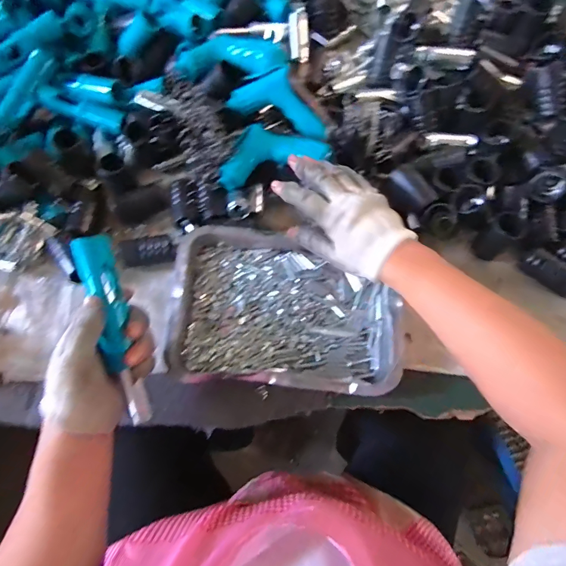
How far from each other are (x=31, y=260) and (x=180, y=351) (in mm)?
232

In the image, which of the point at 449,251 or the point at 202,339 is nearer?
the point at 202,339

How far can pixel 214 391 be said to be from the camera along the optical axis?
400 millimetres

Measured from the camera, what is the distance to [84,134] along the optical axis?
0.513 meters

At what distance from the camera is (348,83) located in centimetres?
50.1

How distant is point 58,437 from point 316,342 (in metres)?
0.258

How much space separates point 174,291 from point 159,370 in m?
0.088

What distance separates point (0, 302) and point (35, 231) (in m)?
0.094

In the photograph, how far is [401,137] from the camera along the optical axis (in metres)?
0.474

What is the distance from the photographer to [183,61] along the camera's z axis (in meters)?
0.477

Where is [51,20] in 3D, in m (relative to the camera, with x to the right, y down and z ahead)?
(-0.323, -0.366, 0.501)

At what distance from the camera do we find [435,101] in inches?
19.14

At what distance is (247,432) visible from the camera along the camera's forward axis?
0.804 metres

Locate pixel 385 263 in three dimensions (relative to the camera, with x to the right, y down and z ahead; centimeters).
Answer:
(9.7, -1.8, 33.9)

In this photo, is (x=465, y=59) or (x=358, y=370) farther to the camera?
(x=465, y=59)

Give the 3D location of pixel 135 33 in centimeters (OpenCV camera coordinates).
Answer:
(-20.2, -34.3, 49.3)

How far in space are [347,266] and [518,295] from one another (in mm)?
237

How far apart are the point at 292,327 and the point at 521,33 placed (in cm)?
52.4

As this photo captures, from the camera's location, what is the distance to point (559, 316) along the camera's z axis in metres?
0.426

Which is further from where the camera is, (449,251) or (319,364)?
(449,251)

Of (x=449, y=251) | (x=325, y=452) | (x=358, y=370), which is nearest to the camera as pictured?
(x=358, y=370)

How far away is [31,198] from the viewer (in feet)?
1.444

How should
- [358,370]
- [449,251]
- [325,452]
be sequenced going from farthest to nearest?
[325,452]
[449,251]
[358,370]
